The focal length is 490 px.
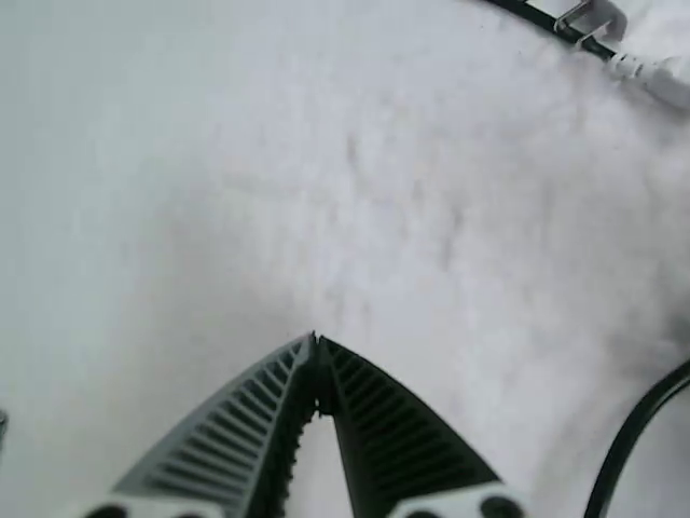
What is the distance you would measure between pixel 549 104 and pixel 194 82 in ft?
0.45

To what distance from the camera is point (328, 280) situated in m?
0.17

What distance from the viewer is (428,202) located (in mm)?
169

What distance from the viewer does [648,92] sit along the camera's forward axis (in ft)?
0.52

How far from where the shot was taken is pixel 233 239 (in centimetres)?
18.4

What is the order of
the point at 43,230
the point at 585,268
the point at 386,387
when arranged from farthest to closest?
1. the point at 43,230
2. the point at 585,268
3. the point at 386,387

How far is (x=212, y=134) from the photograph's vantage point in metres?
0.20

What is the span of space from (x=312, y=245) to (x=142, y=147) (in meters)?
0.09

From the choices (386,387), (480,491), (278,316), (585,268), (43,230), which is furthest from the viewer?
(43,230)

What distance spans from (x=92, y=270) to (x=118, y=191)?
3.4 centimetres

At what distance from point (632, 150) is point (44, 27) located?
257 millimetres

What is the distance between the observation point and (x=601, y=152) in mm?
159

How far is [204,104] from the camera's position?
20.2cm

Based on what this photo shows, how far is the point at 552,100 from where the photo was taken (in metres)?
0.17

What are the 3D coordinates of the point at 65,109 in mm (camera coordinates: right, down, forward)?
(-120, -64, 219)

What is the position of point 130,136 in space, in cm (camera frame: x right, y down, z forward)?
(-8.6, -4.9, 20.7)

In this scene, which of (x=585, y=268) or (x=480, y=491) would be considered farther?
(x=585, y=268)

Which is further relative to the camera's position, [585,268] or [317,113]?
[317,113]

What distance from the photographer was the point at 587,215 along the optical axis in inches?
6.12

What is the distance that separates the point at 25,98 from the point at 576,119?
23.3 cm

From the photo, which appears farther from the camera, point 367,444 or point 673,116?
point 673,116

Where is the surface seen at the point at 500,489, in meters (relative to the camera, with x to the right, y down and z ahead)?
(0.027, 0.038, 0.079)

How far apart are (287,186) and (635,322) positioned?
122 millimetres
